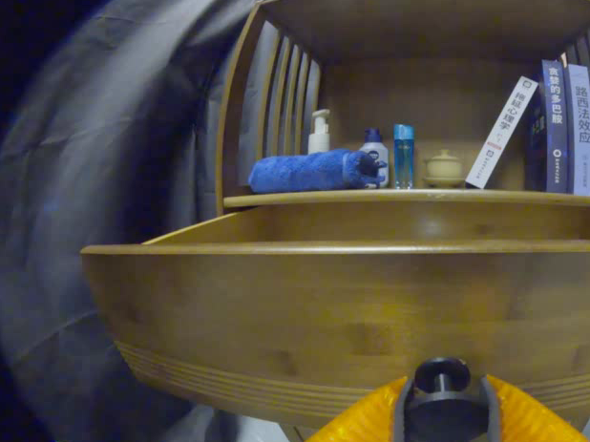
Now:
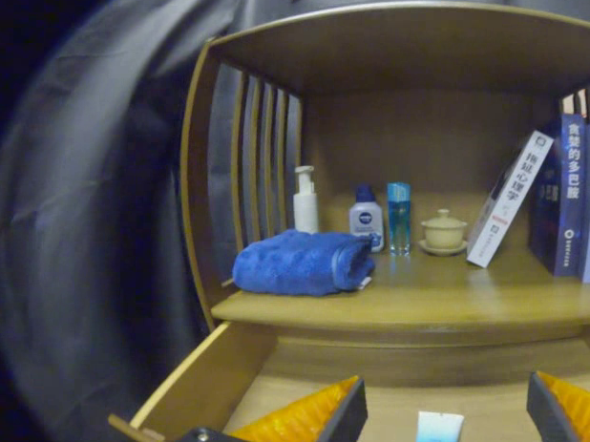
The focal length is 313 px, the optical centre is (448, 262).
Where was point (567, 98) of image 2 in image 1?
[551, 60]
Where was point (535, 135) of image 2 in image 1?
[521, 79]
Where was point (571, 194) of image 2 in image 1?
[555, 120]
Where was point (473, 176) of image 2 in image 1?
[471, 126]
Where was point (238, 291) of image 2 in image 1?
[252, 193]
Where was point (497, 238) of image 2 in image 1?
[492, 161]
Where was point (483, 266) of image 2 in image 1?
[480, 189]
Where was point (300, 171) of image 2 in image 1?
[316, 114]
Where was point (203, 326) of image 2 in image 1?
hidden
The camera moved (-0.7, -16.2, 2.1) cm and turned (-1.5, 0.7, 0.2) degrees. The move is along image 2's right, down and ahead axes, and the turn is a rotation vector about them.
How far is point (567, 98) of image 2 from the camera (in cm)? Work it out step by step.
Same point in image 1: (551, 60)
Lens distortion: too large to triangulate
Depth ≈ 52.2 cm
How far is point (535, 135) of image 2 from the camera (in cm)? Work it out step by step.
Same point in image 1: (521, 79)
Lens distortion: too large to triangulate
Depth ≈ 42.2 cm
